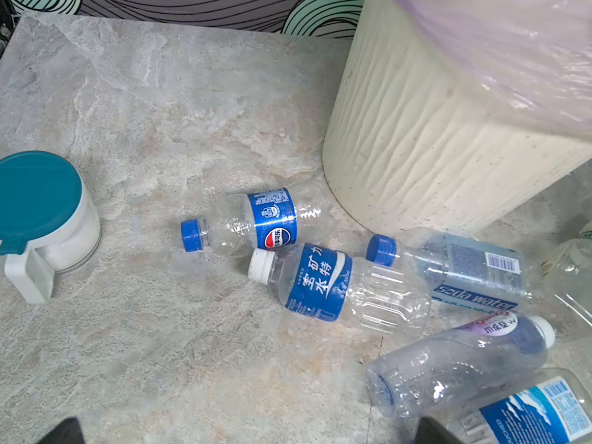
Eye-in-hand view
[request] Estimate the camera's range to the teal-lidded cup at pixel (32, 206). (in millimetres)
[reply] 257 millimetres
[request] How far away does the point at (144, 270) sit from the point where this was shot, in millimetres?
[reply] 333 millimetres
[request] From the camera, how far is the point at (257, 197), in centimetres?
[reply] 34.0 centimetres
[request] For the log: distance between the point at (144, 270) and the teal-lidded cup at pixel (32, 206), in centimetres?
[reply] 11.4 centimetres
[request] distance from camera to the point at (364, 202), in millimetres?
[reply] 392 millimetres
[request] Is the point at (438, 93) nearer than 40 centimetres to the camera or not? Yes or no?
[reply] yes
